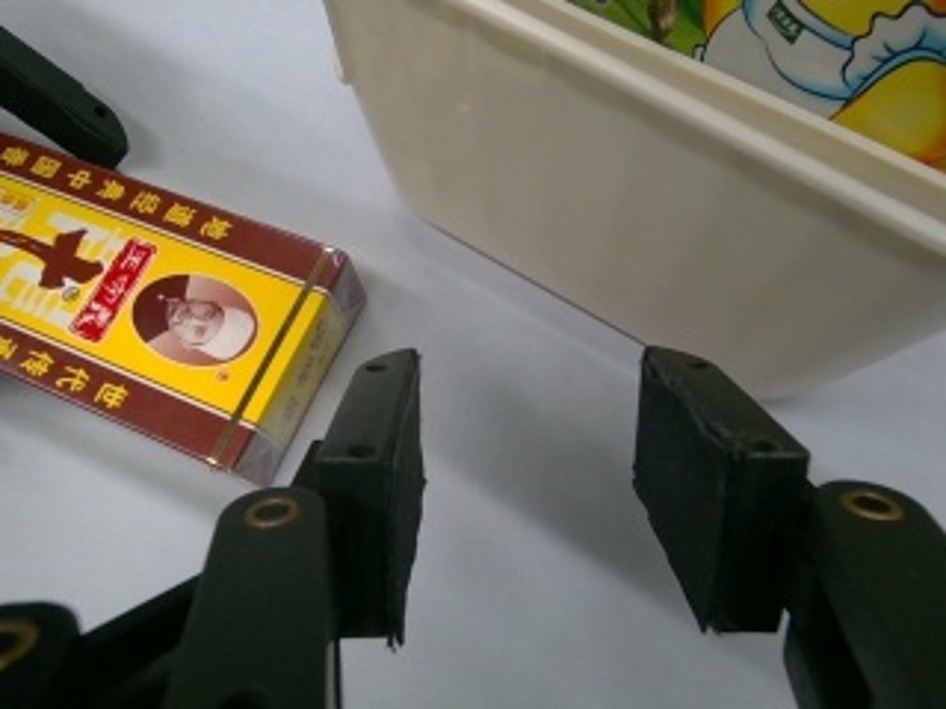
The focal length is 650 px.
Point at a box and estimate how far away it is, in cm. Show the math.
Location: (146, 302)
Opposite edges: (59, 395), (150, 186)
Apparent size = sqrt((150 - 59)^2 + (395 - 186)^2) = 228 px
True size: about 5.8 cm
Depth = focal length * true size / apparent size = 650 * 5.8 / 228 = 16.5 cm
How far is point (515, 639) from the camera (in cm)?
14.8
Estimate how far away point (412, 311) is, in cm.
17.8
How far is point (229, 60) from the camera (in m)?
0.21
